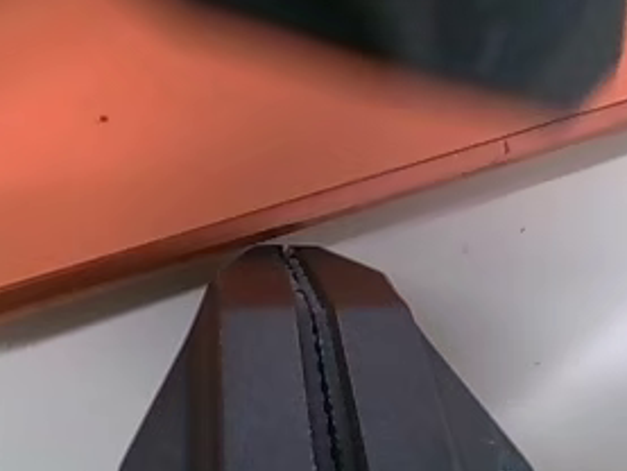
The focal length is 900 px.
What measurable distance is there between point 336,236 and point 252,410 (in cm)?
4.1

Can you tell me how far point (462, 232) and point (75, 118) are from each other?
0.051m

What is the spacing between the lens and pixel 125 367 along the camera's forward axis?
0.309 ft

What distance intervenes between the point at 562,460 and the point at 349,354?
0.175ft

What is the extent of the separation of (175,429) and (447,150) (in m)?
0.054

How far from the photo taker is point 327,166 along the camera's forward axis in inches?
3.94

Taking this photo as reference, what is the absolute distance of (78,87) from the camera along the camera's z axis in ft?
0.286

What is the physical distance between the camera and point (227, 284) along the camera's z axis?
3.16 inches

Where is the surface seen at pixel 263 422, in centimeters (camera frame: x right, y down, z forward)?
(-0.4, 1.4, 6.6)

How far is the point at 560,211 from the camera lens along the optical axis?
12.0 centimetres

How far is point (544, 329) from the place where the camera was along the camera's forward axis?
11.7 centimetres

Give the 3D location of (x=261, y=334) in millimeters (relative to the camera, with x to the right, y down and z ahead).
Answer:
(-4, 8, 74)

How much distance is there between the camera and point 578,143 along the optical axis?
119 mm

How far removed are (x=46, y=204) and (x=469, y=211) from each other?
0.053m

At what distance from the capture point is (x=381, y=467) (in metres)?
0.064

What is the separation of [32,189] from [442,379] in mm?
44

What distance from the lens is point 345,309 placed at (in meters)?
0.078

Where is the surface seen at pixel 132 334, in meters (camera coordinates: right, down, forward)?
(-0.019, 0.011, 0.095)
